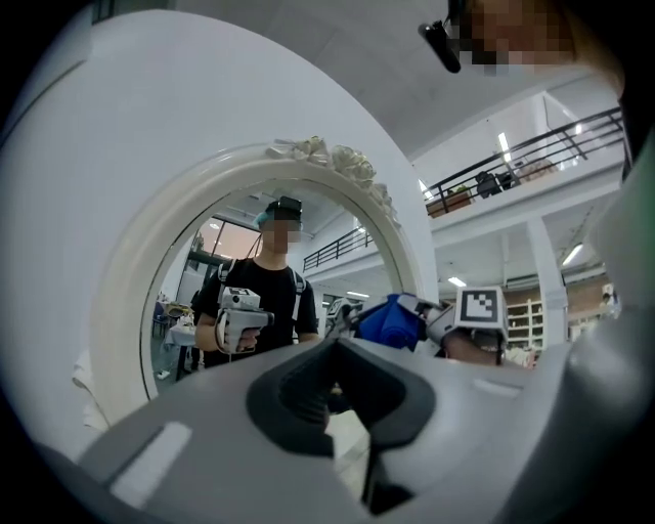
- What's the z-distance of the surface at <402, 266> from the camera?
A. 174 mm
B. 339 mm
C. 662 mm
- B
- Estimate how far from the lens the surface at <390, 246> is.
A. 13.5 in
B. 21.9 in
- A
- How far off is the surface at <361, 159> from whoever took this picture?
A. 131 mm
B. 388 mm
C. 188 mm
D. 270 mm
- D
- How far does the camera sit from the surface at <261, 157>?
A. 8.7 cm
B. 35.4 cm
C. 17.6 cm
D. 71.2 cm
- C
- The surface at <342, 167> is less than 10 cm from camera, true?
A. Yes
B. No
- B
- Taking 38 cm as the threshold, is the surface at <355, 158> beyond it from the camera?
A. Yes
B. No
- B
